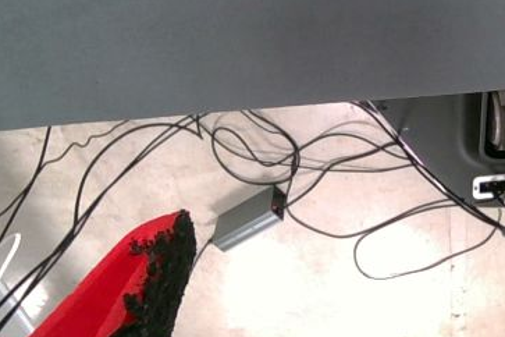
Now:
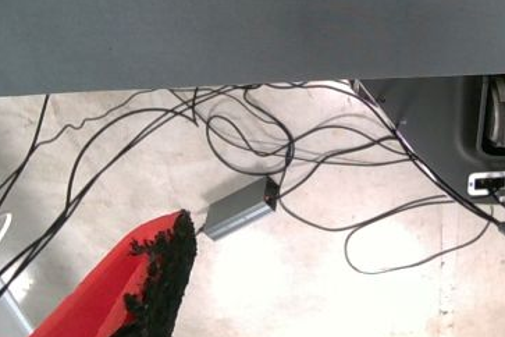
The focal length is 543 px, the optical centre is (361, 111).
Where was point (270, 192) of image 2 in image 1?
[277, 202]
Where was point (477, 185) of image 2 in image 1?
[482, 189]
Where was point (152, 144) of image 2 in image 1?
[158, 157]
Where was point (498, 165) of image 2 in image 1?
[502, 168]
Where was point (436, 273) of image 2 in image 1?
[446, 276]
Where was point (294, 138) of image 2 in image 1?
[299, 147]
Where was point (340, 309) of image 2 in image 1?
[351, 316]
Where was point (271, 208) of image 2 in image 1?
[279, 217]
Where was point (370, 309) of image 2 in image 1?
[382, 315]
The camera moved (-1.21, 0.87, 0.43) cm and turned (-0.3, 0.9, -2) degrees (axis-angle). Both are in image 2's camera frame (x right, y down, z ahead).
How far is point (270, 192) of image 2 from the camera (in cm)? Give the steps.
In image 1: (277, 202)
Lens distortion: small
Corrected for the turn = (277, 202) rotated by (0.3, -0.9, 2) degrees = (265, 196)
Parallax in x = 265 - 270 = -5 px, too small to triangulate
Depth by eye ≈ 143.2 cm
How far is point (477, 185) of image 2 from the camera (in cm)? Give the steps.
In image 1: (482, 189)
Lens distortion: small
Corrected for the turn = (482, 189) rotated by (0.3, -0.9, 2) degrees = (470, 190)
Parallax in x = 470 - 477 = -7 px, too small to triangulate
Depth by eye ≈ 104.6 cm
